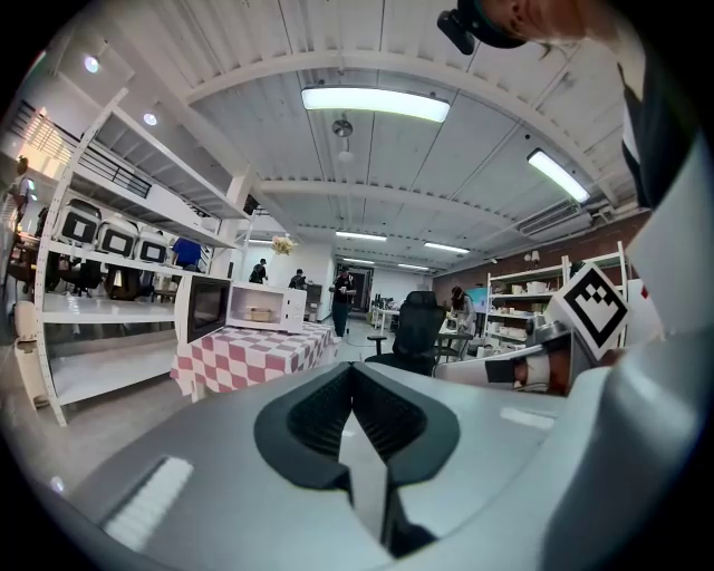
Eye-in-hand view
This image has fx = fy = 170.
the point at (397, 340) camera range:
171 cm
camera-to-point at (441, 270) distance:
483 cm
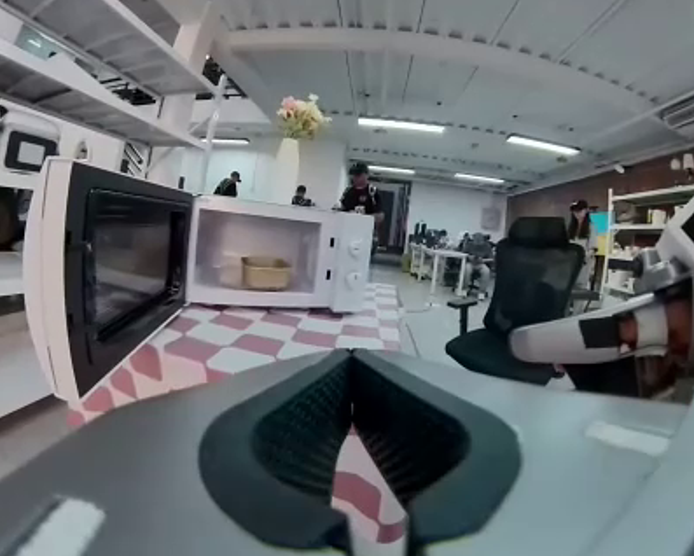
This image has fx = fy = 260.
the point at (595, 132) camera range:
262 cm
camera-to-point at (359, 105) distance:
336 cm
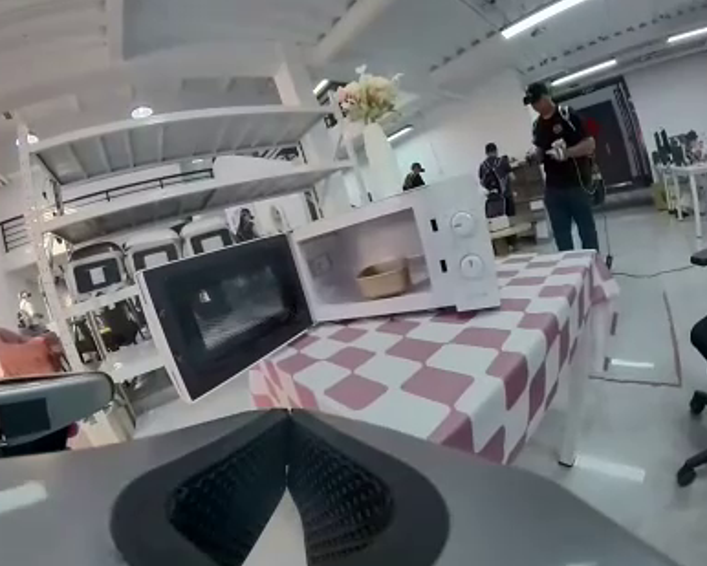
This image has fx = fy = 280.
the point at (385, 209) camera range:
54 cm
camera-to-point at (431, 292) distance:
56 cm
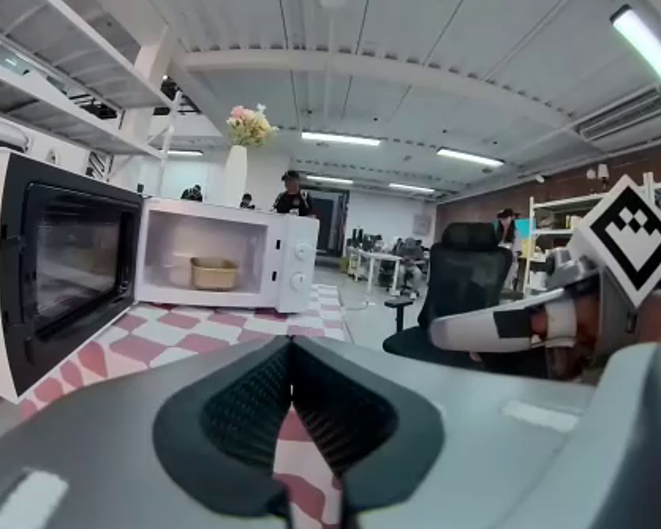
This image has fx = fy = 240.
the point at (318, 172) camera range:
426 cm
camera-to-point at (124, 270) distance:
37 cm
